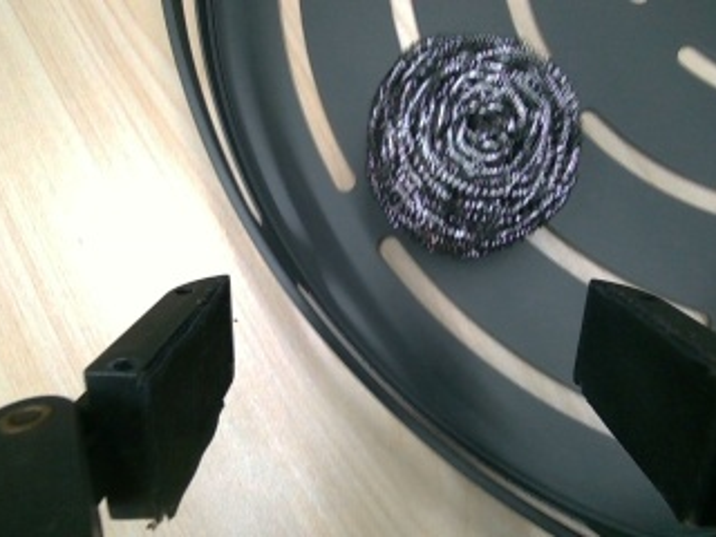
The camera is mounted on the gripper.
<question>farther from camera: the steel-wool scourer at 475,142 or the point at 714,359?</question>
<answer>The steel-wool scourer at 475,142</answer>
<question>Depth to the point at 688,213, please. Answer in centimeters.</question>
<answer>16 cm</answer>
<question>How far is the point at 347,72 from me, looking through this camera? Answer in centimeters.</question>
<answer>17 cm</answer>
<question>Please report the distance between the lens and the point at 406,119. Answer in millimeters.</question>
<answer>133 mm</answer>
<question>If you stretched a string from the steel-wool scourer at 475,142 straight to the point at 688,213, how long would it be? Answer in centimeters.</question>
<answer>9 cm</answer>
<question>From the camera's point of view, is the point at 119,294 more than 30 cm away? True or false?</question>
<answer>False</answer>
